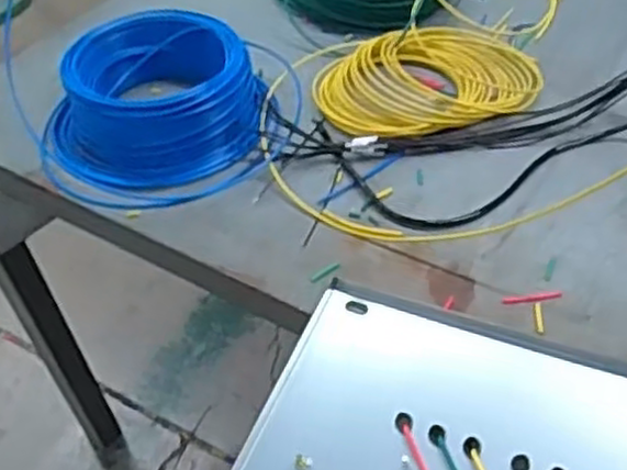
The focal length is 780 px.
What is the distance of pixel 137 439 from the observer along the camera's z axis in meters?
1.260

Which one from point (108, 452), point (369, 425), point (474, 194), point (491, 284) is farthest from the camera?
point (108, 452)

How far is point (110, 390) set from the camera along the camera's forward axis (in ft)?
4.351

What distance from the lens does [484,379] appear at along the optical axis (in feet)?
1.802

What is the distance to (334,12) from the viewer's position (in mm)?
904

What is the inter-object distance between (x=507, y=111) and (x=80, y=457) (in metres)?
0.858

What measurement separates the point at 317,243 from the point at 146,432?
0.734 meters

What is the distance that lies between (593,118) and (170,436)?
2.765ft

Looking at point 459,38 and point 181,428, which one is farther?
point 181,428

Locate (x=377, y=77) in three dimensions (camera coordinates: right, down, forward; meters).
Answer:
(0.065, -0.159, 0.782)

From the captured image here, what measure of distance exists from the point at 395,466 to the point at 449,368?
0.080 m

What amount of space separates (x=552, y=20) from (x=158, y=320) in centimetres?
88.3

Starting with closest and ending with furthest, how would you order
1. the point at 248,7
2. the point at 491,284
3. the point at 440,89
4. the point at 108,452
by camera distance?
the point at 491,284 → the point at 440,89 → the point at 248,7 → the point at 108,452

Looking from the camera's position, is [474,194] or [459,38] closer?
[474,194]

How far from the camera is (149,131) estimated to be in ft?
2.436

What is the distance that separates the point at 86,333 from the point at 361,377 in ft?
3.185

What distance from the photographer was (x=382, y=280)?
625mm

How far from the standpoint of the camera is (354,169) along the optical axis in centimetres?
72.1

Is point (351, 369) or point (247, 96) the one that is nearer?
point (351, 369)

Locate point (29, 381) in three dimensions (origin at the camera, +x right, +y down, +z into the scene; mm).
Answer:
(-471, 244, 1338)

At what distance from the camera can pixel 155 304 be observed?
1.461m

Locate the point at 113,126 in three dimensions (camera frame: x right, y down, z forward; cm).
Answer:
(-18.5, -10.1, 74.2)

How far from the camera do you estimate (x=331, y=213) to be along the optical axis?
0.684 m
